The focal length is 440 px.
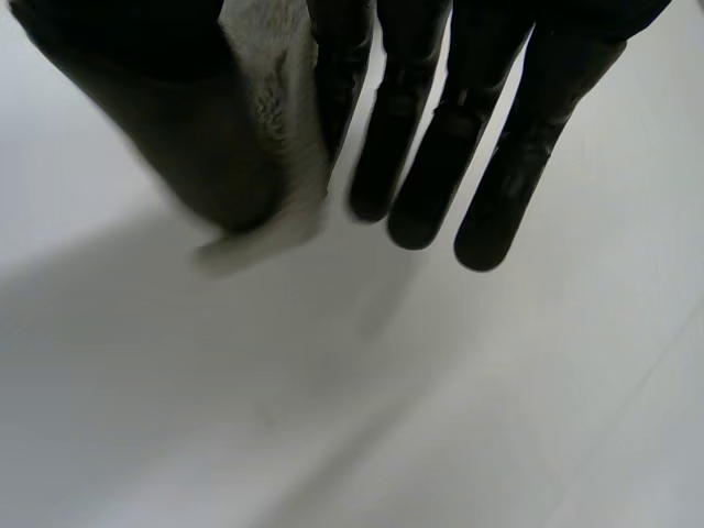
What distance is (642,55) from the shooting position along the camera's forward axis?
464 millimetres

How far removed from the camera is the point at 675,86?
0.472 m
